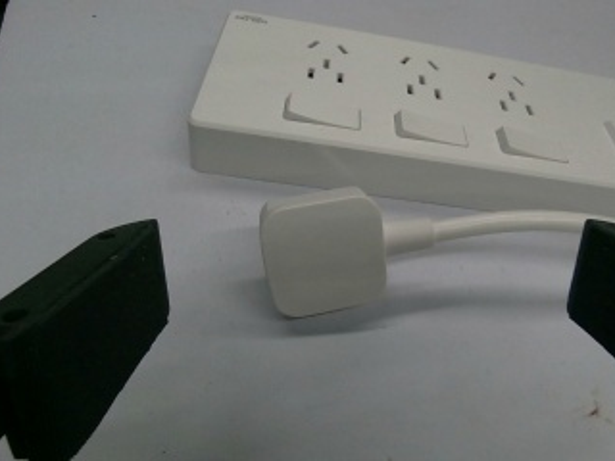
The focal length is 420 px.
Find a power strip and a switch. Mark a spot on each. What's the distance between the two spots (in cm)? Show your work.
Power strip: at (335, 108), depth ≈ 16.7 cm
Switch: at (418, 127), depth ≈ 16.7 cm
Gap across the image ≈ 3.4 cm
Depth gap = 16.7 − 16.7 = 0.0 cm
Distance = √(gap across the image² + depth gap²) = √(3.4² + 0.0²) = 3.4 cm
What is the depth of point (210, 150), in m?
0.161
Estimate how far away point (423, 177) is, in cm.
16.9
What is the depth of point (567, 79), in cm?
21.6
